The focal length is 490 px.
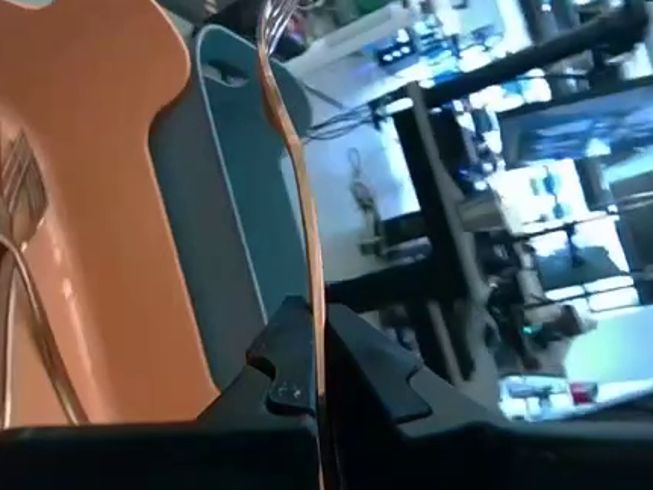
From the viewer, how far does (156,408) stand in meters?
0.281

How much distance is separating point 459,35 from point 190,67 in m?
3.837

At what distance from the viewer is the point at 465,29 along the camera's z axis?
12.010ft

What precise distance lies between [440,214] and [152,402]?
2.545 feet

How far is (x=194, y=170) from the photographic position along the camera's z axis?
0.270 meters

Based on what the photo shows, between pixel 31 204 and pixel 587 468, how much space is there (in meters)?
0.293

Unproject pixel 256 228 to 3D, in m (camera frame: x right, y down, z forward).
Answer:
(-0.062, -0.015, 0.431)

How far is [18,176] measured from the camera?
256mm

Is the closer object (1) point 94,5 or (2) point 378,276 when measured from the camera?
(1) point 94,5

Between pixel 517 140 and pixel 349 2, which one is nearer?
pixel 517 140

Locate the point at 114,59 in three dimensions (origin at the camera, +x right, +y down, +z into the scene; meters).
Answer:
(-0.116, -0.101, 0.257)

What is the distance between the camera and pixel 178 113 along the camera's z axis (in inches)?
10.57

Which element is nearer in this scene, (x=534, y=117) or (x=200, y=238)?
(x=200, y=238)

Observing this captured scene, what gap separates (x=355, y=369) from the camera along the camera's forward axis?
7.4cm

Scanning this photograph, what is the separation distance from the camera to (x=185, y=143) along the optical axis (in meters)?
0.269

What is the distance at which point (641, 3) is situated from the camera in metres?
0.915

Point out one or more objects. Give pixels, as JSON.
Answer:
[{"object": "slender copper utensil", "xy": [309, 226]}]

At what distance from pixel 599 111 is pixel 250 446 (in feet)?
3.370
